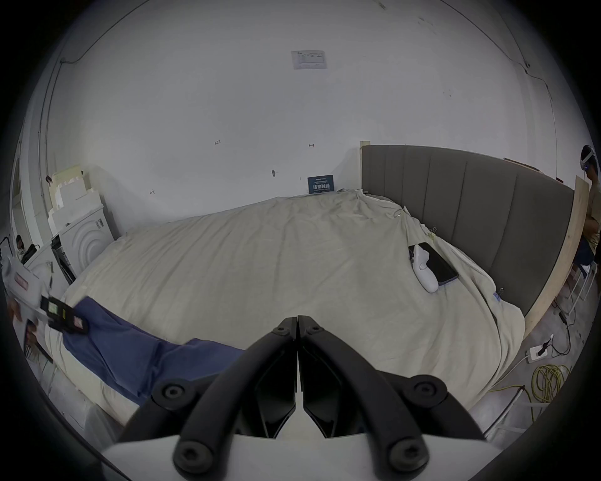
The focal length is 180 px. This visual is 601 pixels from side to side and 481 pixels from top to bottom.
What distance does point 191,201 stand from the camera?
112.9 cm

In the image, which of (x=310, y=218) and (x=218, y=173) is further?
(x=218, y=173)

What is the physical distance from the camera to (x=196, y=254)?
603 mm

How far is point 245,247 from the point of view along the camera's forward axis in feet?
2.001

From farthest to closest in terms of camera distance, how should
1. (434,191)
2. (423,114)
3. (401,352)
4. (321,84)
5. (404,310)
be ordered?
(423,114)
(321,84)
(434,191)
(404,310)
(401,352)

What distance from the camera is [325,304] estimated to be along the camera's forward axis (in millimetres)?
364

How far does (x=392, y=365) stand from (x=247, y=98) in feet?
4.506

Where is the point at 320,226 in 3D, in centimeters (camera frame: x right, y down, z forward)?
(7.4, -5.5, 68.0)

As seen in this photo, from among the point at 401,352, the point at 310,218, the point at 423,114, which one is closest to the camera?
the point at 401,352

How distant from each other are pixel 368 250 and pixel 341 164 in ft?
2.787

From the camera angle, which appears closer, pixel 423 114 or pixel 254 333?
pixel 254 333

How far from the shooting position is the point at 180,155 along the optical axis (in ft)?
3.174

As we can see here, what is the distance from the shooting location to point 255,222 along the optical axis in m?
0.821

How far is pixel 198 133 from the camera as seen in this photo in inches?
36.40

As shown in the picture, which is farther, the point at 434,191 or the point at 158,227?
the point at 158,227

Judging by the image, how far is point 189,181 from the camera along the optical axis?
1.063m

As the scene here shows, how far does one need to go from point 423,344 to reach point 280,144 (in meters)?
1.192

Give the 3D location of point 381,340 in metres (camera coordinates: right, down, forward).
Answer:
(0.145, 0.179, 0.268)

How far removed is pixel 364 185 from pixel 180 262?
1075mm

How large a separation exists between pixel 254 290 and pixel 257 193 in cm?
88.8

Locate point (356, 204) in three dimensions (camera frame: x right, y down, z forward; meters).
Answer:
(0.269, -0.178, 0.823)

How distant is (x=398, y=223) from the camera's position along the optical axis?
58.3cm

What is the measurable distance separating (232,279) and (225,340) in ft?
0.628
